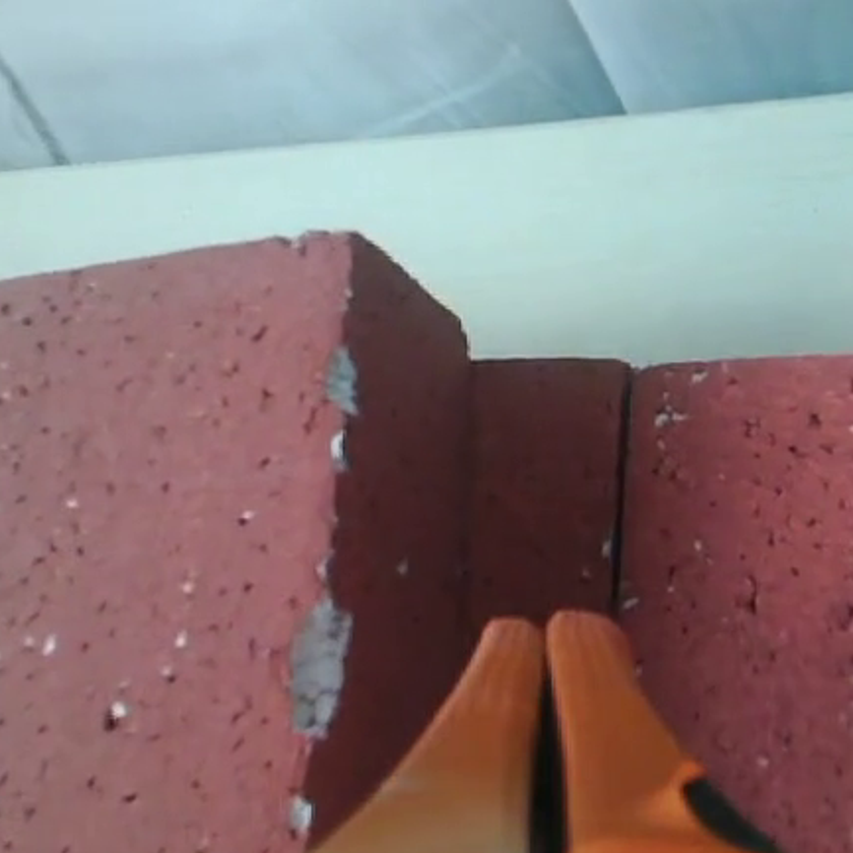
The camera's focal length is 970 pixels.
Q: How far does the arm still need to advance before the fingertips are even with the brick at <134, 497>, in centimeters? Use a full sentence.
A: Along the tool axis, the brick at <134, 497> sits beyond the tool tip by 4.1 centimeters.
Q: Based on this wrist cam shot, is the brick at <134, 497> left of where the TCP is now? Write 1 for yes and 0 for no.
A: 1
